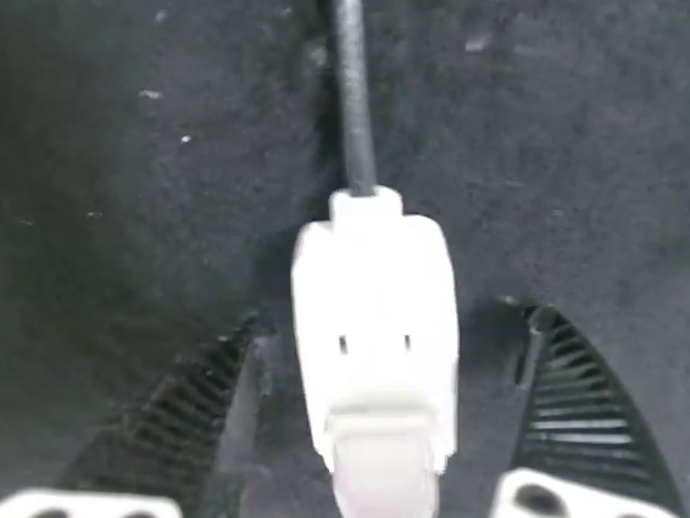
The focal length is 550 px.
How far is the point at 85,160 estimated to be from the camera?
109mm

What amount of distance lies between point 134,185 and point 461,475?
0.365ft

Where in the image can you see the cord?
[352, 74]

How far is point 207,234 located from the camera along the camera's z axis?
11.6 centimetres

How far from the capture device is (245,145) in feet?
0.350

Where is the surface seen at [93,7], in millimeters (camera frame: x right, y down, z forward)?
(-44, -44, 95)

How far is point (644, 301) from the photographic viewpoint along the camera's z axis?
123 mm

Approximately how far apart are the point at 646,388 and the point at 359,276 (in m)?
0.079

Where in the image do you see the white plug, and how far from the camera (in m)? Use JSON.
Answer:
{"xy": [372, 289], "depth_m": 0.106}

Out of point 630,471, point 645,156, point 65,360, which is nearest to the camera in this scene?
point 630,471

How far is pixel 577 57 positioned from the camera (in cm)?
9.9

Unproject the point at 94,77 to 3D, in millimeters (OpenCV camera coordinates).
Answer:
(-46, -34, 101)

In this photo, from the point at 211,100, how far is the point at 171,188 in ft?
0.067

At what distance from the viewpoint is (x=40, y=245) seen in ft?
0.388

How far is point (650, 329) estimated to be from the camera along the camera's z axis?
12.7 cm

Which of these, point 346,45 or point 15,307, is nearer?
point 346,45

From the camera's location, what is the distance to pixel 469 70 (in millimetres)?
100

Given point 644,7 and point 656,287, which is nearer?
point 644,7

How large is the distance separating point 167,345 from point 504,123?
0.090 meters
